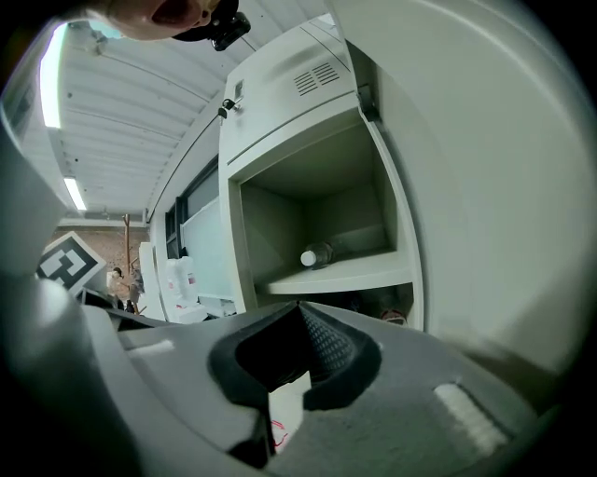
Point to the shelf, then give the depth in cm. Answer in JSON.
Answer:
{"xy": [345, 277], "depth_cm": 19.9}

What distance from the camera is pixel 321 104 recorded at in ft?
0.494

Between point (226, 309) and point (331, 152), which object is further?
point (226, 309)

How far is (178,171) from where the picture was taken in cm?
159.3

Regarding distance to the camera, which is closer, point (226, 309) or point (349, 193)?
point (349, 193)

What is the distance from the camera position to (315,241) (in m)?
0.576

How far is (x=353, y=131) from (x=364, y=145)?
61 millimetres

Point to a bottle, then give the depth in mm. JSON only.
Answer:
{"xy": [317, 255], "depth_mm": 319}

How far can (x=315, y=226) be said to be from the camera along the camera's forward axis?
0.577 meters

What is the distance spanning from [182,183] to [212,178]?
0.742 m

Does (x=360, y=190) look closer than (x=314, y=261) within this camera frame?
No

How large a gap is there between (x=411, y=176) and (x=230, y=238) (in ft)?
0.850

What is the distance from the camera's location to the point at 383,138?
0.120 metres

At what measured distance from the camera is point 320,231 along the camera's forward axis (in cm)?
56.8

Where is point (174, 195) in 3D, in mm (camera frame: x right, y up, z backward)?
(-2290, 729, -2053)

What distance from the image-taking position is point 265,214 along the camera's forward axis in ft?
1.178

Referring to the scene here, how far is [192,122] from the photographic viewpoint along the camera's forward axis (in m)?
1.169

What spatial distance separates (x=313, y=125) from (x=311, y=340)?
9.01 inches

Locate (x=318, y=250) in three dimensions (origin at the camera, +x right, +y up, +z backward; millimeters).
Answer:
(47, -38, -339)

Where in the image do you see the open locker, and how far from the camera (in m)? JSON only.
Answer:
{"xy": [317, 210], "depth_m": 0.573}
